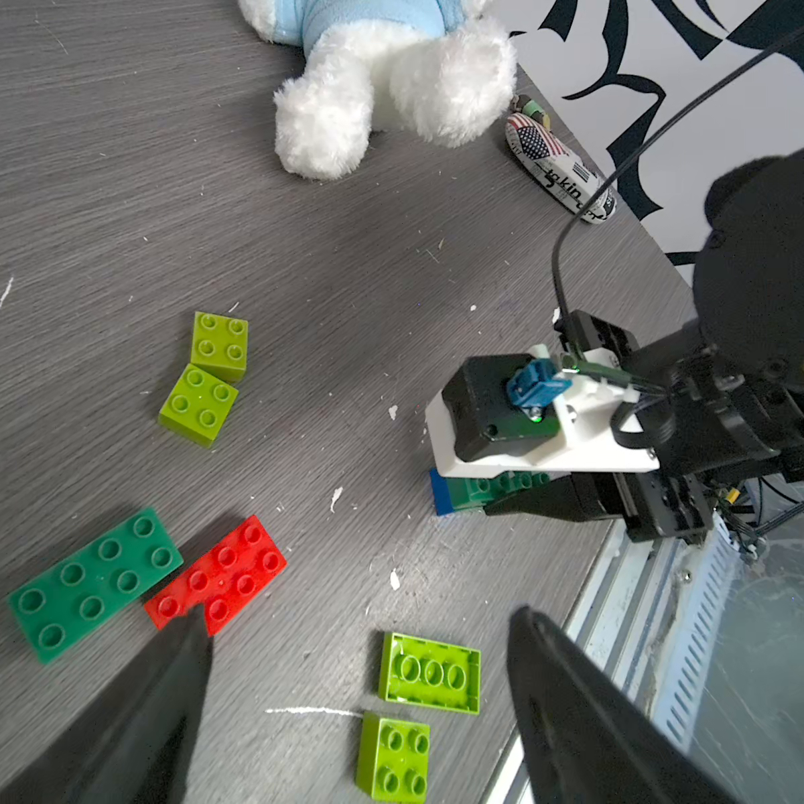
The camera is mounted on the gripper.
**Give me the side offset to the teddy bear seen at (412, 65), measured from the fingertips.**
0.045m to the right.

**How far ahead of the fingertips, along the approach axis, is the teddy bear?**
About 0.329m.

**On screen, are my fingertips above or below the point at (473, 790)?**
Above.

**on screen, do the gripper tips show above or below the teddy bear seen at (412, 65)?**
Below.

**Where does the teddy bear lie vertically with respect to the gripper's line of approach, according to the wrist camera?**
0.136m up.

